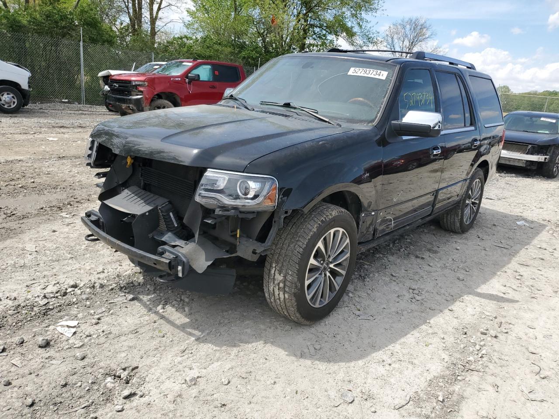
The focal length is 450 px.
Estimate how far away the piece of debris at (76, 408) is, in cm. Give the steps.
Opposite edges: (59, 414), (93, 400)
Physical size ≈ 19.2 cm
Apparent size = √((93 - 59)² + (414 - 400)²) = 37 px
Depth = focal length · physical size / apparent size = 450 · 19.2 / 37 = 233.5 cm
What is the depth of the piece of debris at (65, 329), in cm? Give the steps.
Opposite edges: (55, 328), (76, 328)
Physical size ≈ 13.8 cm
Apparent size = 76 - 55 = 21 px
Depth = focal length · physical size / apparent size = 450 · 13.8 / 21 = 295.7 cm
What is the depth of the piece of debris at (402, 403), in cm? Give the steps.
Opposite edges: (394, 409), (411, 395)
Physical size ≈ 13.0 cm
Apparent size = √((411 - 394)² + (409 - 395)²) = 22 px
Depth = focal length · physical size / apparent size = 450 · 13.0 / 22 = 265.9 cm
